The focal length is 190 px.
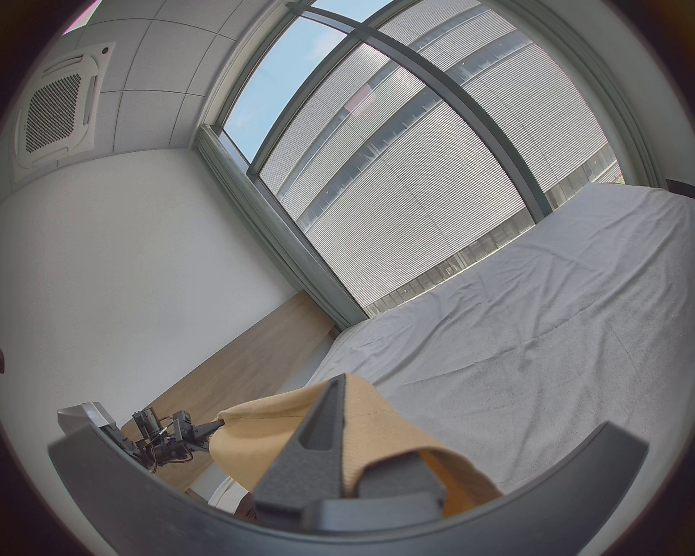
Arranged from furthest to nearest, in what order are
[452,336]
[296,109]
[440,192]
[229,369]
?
[296,109]
[440,192]
[229,369]
[452,336]

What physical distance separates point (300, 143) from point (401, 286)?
4.310 feet

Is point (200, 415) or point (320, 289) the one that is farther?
point (320, 289)

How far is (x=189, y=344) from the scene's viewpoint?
0.806 metres

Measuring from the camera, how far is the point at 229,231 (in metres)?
1.394

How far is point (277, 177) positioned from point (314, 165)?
402mm

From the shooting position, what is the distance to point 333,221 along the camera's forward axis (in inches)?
53.17

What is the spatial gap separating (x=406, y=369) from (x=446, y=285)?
56.5cm

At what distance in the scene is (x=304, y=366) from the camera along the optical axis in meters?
1.155

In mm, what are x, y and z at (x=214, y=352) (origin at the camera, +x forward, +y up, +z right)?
(885, -421, -751)

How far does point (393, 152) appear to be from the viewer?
1.006 meters

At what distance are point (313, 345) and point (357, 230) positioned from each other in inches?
34.28

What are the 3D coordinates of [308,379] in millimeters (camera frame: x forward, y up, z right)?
(1113, -657, -250)

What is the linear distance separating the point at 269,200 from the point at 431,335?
1.554 m

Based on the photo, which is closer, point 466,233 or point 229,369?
point 229,369

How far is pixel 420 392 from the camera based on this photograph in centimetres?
46.6

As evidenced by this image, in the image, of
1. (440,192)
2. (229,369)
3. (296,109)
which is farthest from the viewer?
(296,109)

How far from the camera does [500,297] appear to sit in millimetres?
540

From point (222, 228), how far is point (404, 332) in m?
1.549

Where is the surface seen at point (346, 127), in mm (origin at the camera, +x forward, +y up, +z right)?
(1050, 1003, 1)

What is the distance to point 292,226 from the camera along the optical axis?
149.0 cm

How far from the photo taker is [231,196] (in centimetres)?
144.5

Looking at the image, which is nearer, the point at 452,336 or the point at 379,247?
the point at 452,336
